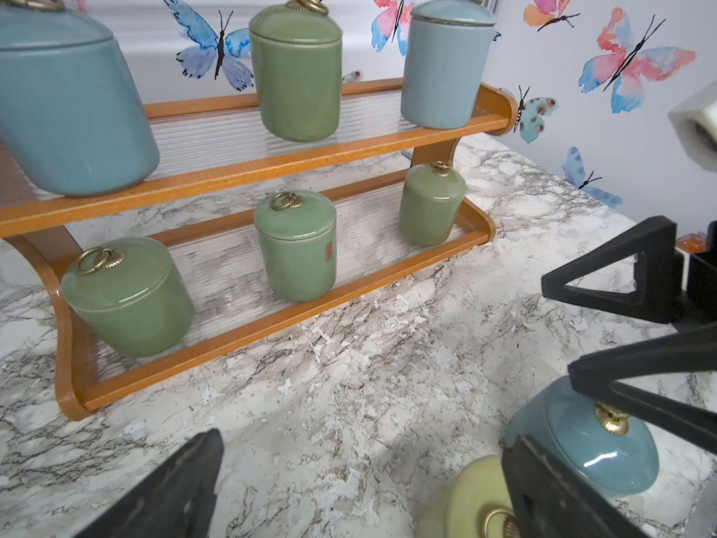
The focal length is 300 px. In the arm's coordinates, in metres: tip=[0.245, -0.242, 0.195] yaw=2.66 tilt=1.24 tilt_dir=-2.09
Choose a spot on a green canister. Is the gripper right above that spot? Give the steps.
Green canister: pixel (124, 288)
Going straight down, the gripper lands at: (337, 527)
Error right in the image ≈ -0.172 m
Error up in the image ≈ 0.123 m
Image right, in the arm's axes = (cos(yaw), sin(yaw)) = (cos(2.66), sin(2.66)) = (-0.886, 0.463)
Image up, in the arm's axes = (-sin(yaw), cos(yaw)) = (-0.463, -0.886)
Move = error right × image right + error up × image up = -0.172 × (-0.886, 0.463) + 0.123 × (-0.463, -0.886) = (0.095, -0.189) m
Goal = tip + move = (0.245, -0.242) + (0.095, -0.189) = (0.340, -0.431) m
Distance to move = √(0.095² + (-0.189)²) = 0.212 m
Lined up (within 0.02 m)? 0.212 ≥ 0.02, so no
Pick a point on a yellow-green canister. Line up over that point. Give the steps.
Yellow-green canister: pixel (295, 34)
Going straight down, the gripper lands at: (337, 527)
Error right in the image ≈ -0.053 m
Error up in the image ≈ 0.243 m
Image right, in the arm's axes = (cos(yaw), sin(yaw)) = (cos(2.66), sin(2.66)) = (-0.886, 0.463)
Image up, in the arm's axes = (-sin(yaw), cos(yaw)) = (-0.463, -0.886)
Move = error right × image right + error up × image up = -0.053 × (-0.886, 0.463) + 0.243 × (-0.463, -0.886) = (-0.066, -0.240) m
Goal = tip + move = (0.245, -0.242) + (-0.066, -0.240) = (0.179, -0.482) m
Distance to move = √((-0.066)² + (-0.240)²) = 0.249 m
Already lined up (within 0.02 m)? 0.249 ≥ 0.02, so no
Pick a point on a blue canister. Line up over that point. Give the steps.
Blue canister: pixel (450, 38)
Going straight down, the gripper lands at: (337, 527)
Error right in the image ≈ 0.075 m
Error up in the image ≈ 0.294 m
Image right, in the arm's axes = (cos(yaw), sin(yaw)) = (cos(2.66), sin(2.66)) = (-0.886, 0.463)
Image up, in the arm's axes = (-sin(yaw), cos(yaw)) = (-0.463, -0.886)
Move = error right × image right + error up × image up = 0.075 × (-0.886, 0.463) + 0.294 × (-0.463, -0.886) = (-0.203, -0.226) m
Goal = tip + move = (0.245, -0.242) + (-0.203, -0.226) = (0.042, -0.468) m
Distance to move = √((-0.203)² + (-0.226)²) = 0.304 m
Already lined up (within 0.02 m)? 0.304 ≥ 0.02, so no
